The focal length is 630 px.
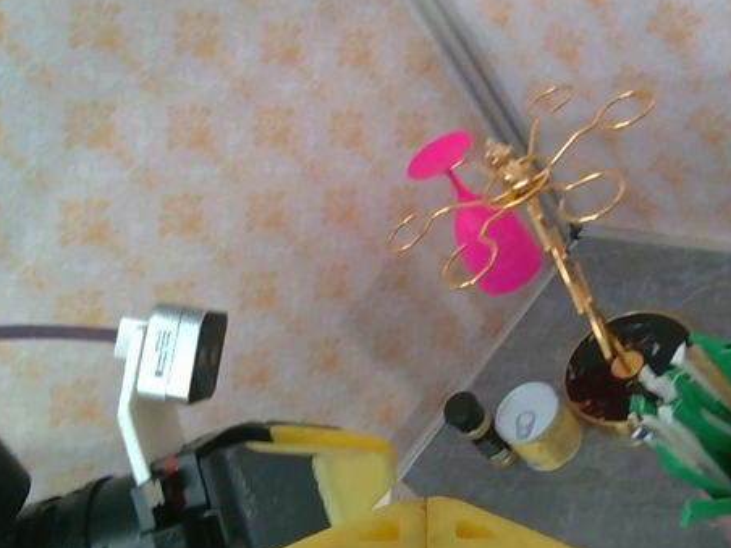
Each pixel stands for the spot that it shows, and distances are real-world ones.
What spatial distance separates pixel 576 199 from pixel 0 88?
27.97 inches

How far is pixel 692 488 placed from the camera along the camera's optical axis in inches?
21.76

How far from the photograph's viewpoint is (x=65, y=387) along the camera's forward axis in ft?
2.201

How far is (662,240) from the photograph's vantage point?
0.801 meters

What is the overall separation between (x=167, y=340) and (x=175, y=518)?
7.3 centimetres

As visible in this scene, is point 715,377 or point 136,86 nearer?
point 715,377

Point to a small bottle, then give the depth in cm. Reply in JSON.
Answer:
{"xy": [473, 419], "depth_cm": 66.1}

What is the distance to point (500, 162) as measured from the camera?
0.529 meters

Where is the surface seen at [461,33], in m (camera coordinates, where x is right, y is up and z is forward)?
(0.123, 0.307, 0.804)

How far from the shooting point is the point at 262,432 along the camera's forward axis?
12.48 inches

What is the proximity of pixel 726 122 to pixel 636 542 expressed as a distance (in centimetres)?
43.2

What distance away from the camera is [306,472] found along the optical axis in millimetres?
256

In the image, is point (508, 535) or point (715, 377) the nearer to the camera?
point (508, 535)

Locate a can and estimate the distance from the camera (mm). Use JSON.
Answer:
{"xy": [537, 424], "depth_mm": 644}

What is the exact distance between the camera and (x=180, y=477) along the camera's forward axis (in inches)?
10.55

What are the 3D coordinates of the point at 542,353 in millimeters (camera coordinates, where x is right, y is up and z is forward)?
(228, -102, 794)

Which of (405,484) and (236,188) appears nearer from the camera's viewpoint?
(236,188)

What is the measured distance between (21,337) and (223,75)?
330 mm

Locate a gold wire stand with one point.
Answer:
[529, 177]

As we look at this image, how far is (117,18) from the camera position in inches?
25.19
